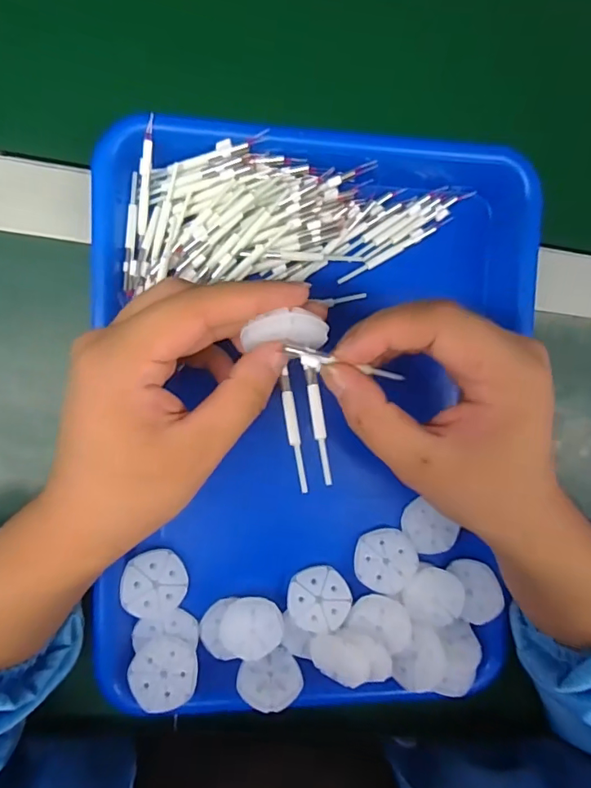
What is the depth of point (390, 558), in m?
0.32
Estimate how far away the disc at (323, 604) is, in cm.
31.4
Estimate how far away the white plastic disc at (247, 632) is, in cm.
31.1
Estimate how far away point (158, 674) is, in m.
0.29
